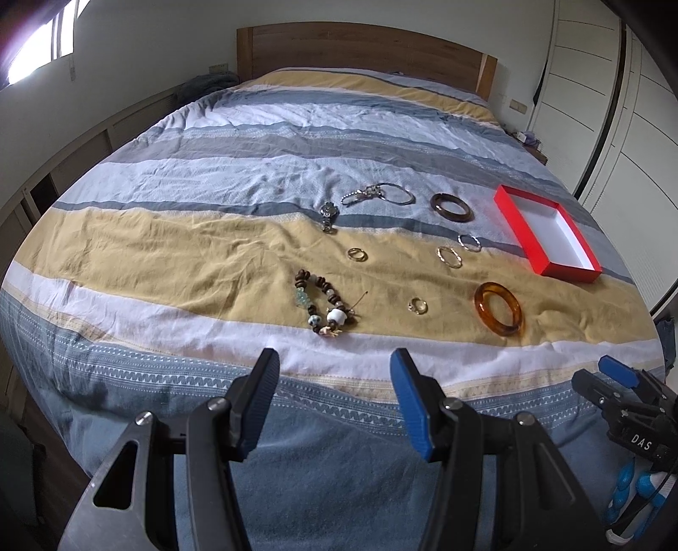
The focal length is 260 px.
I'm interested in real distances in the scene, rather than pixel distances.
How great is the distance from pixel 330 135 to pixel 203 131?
393 millimetres

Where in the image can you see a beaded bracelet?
(324, 303)

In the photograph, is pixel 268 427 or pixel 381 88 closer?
pixel 268 427

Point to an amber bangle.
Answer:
(499,310)

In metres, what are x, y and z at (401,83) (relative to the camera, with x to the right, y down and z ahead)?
(0.392, -1.187, 1.157)

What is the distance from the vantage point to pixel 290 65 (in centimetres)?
131.3

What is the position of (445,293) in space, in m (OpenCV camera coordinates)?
(0.127, 0.010, 0.282)

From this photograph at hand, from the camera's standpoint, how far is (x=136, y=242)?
0.975ft

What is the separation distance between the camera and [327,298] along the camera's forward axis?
0.27 m

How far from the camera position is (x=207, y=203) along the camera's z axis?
362mm

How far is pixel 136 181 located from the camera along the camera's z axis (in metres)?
0.40

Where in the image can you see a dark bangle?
(451, 207)

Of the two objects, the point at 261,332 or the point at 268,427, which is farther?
the point at 261,332

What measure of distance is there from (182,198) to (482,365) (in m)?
0.49

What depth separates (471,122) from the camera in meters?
1.03

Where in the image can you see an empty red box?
(568, 271)

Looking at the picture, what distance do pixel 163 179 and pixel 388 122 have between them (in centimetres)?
70.5

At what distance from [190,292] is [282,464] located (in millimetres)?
206

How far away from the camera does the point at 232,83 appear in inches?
52.89

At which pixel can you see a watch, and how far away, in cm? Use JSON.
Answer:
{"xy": [329, 216], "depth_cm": 36.0}

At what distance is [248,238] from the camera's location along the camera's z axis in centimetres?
31.8

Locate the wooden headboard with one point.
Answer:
(360,51)

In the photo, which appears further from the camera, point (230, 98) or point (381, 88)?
point (381, 88)
